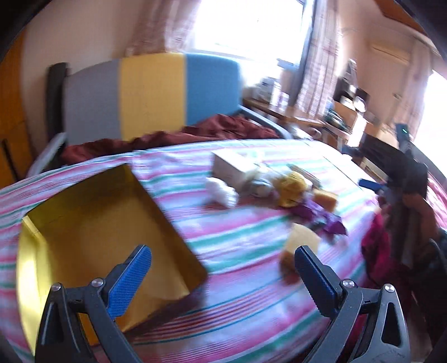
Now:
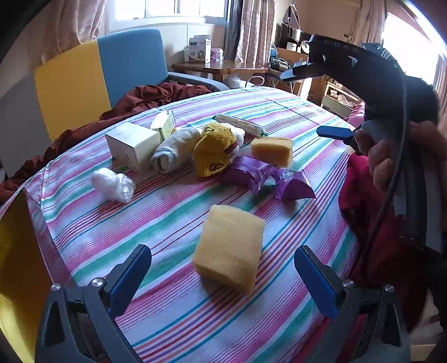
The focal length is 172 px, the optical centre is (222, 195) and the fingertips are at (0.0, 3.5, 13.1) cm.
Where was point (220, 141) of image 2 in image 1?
[299, 186]
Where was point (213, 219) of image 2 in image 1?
[296, 230]
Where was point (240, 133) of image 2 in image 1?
[309, 183]
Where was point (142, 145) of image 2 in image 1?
[247, 172]
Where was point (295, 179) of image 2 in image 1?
[338, 221]
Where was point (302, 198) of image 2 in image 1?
[340, 234]
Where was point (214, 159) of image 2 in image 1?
[291, 196]
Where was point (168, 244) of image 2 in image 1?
[260, 241]
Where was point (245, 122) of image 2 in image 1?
[311, 176]
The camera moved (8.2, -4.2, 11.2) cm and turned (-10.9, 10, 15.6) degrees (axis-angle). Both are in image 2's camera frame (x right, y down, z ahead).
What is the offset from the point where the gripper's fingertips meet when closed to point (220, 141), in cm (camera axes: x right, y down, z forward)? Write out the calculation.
In image 1: (299, 186)
Lens distortion: too large to triangulate
Depth ≈ 21.7 cm
Right of the camera ≈ -0.2 cm
Down from the camera ≈ -7.0 cm
Offset = (right, down, depth) - fingertips = (-0.2, -7.0, 21.7) - (0.0, 3.5, 13.1) = (-0.2, -10.5, 8.6) cm
Is that point where the fingertips would close? no
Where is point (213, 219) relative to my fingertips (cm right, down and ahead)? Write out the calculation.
In image 1: (296, 230)
Lens distortion: too large to triangulate
Depth ≈ 15.4 cm
Right of the camera = (x - centre x) × depth / focal length = (213 - 222) × 15.4 / 172 = -0.8 cm
Down from the camera = (y - centre y) × depth / focal length = (219 - 195) × 15.4 / 172 = 2.1 cm
Offset = (right, down, depth) - fingertips = (-0.8, 2.1, 15.4) - (0.0, 3.5, 13.1) = (-0.8, -1.4, 2.3) cm
Is that point where the fingertips would close? no
